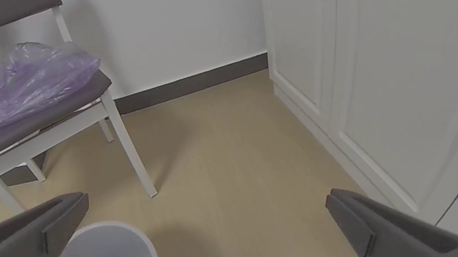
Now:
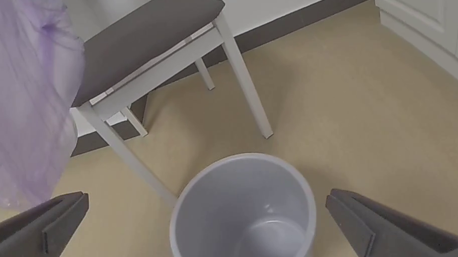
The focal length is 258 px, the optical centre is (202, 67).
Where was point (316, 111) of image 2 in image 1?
[198, 175]
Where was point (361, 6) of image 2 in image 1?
[257, 75]
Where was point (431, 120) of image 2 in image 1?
[299, 192]
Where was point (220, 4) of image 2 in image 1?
[107, 82]
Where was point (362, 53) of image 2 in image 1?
[251, 122]
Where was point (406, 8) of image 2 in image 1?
[292, 86]
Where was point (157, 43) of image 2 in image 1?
[44, 116]
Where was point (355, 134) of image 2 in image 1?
[229, 199]
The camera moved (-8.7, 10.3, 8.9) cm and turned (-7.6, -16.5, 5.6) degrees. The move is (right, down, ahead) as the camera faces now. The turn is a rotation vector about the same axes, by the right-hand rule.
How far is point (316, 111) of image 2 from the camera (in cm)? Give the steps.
Same point in image 1: (198, 175)
Lens distortion: too large to triangulate
Estimated depth ≈ 73.7 cm
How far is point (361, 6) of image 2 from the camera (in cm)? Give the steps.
Same point in image 1: (257, 75)
Lens distortion: too large to triangulate
Estimated depth ≈ 105.7 cm
